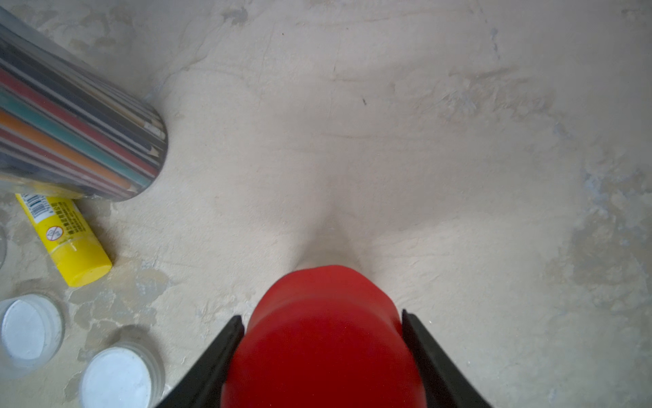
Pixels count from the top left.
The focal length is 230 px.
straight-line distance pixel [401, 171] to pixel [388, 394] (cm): 14.4
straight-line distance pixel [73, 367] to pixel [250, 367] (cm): 22.5
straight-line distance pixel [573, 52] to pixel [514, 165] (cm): 9.8
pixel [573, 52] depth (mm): 180
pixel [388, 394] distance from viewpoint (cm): 6.1
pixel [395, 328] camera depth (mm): 82
